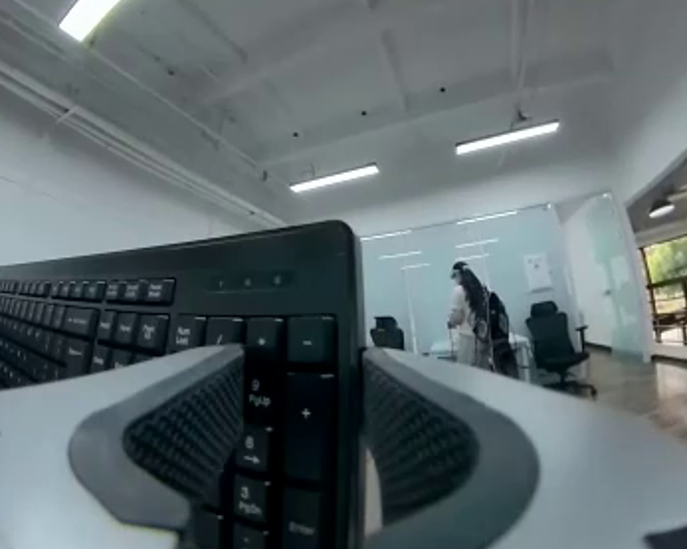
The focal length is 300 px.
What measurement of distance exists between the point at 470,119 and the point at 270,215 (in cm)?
324.2

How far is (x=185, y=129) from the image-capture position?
318.5 centimetres

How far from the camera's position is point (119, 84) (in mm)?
2182

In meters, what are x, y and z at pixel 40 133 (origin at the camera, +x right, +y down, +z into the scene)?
(-2.784, -1.148, 1.701)

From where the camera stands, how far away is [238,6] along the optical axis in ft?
5.991

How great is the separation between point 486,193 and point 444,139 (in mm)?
983

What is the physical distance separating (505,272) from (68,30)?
16.324ft

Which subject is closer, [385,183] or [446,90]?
[446,90]

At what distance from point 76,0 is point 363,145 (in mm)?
3761

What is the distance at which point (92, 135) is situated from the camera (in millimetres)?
1935

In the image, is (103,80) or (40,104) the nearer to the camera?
(40,104)

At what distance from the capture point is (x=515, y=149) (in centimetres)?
389.1

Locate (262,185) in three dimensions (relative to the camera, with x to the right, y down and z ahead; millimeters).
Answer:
(-1370, -1487, 4758)

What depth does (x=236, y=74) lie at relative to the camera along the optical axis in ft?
8.476

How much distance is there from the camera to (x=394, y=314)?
421.4 centimetres

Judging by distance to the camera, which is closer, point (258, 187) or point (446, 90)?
point (446, 90)

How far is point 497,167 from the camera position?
13.046 feet
